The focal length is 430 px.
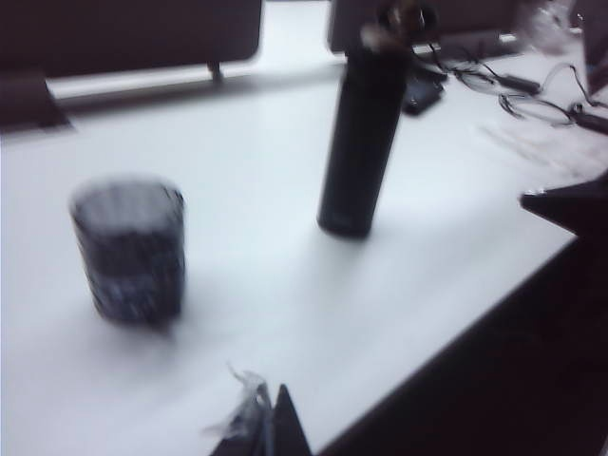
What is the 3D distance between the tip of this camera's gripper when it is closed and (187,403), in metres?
0.233

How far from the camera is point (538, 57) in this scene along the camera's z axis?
1430 mm

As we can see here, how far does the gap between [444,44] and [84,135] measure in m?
1.048

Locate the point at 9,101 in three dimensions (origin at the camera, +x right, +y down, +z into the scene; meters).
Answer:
(-0.440, -0.186, 0.628)

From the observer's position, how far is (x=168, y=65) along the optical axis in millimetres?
788

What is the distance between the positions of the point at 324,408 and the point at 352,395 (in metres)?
0.025

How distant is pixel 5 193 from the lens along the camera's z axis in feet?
1.565

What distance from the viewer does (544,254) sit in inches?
20.01

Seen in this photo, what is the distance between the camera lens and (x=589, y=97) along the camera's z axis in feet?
3.565

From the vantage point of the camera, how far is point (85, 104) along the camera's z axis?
695 mm

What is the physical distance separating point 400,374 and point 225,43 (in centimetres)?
72.7

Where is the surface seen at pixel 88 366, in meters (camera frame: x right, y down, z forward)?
(-0.161, 0.099, 0.313)

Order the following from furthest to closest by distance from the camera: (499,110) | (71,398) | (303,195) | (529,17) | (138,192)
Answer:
1. (529,17)
2. (499,110)
3. (303,195)
4. (138,192)
5. (71,398)

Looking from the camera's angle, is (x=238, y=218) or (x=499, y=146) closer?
(x=238, y=218)

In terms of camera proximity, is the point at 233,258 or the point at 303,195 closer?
the point at 233,258

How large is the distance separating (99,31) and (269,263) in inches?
20.51

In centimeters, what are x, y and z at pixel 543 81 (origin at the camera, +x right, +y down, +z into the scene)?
(62.7, -40.1, 117.3)

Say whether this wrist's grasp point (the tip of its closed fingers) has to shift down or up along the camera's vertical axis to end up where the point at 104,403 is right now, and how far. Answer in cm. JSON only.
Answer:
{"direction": "down", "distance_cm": 7.9}

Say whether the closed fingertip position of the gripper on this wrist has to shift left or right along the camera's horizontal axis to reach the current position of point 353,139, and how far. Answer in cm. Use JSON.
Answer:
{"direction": "right", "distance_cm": 4.9}

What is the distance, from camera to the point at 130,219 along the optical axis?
1.198ft

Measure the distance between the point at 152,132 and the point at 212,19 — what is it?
289mm

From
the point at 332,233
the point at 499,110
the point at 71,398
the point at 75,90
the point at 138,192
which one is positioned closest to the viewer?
the point at 71,398

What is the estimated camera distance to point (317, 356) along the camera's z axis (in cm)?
34.5

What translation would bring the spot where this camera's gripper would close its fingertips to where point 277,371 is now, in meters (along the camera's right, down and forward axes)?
(-0.017, 0.071, 0.234)

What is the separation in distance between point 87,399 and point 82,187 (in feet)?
0.957

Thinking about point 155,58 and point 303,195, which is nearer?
point 303,195

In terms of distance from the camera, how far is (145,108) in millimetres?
713
